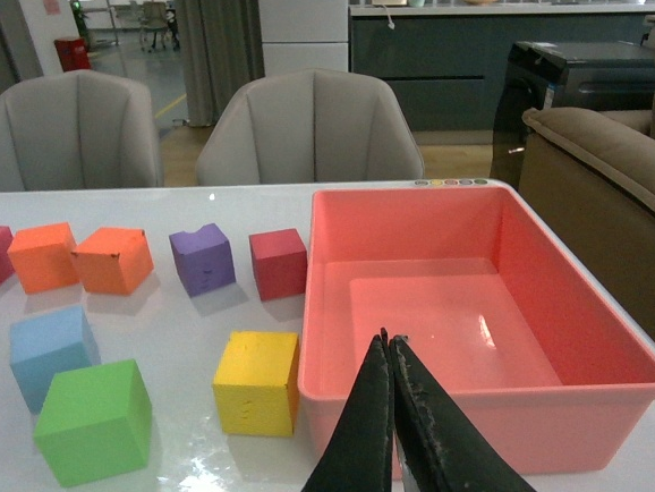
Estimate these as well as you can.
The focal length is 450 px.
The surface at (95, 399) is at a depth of 0.34 m.
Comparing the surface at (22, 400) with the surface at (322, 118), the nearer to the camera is the surface at (22, 400).
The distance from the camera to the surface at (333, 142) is 1.04 m.
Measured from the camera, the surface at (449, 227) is 0.59 m away.
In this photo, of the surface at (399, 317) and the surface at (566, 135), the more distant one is the surface at (566, 135).
